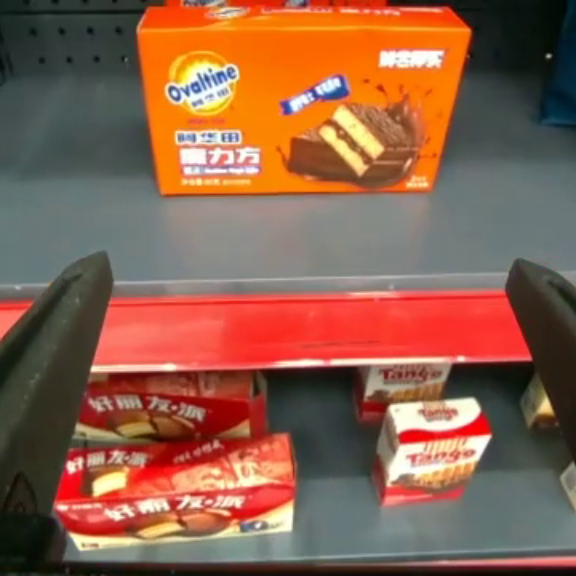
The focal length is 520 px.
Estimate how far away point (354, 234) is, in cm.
30.5
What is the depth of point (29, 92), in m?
0.466
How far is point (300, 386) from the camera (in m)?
0.700
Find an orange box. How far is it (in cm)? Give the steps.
Location: (301, 95)
Opposite edges: (146, 100), (455, 100)
Apparent size = 455 - 146 = 309 px
Real size ≈ 17.5 cm
Distance from the camera = focal length · real size / apparent size = 520 · 17.5 / 309 = 29.4 cm
